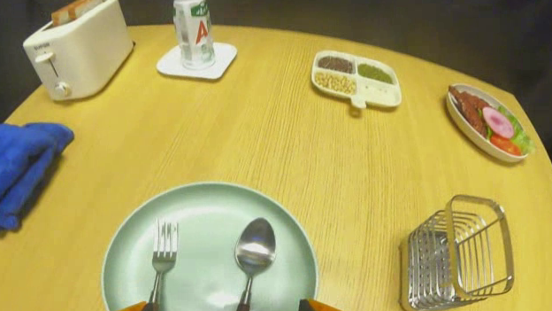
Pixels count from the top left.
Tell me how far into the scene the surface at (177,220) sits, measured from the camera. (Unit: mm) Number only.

244

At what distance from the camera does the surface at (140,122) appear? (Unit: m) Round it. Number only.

0.35

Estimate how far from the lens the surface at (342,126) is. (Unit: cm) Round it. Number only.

37

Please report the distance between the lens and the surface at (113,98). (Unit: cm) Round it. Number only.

38

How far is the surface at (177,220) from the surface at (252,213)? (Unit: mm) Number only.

69

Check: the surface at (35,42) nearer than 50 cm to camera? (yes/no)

yes

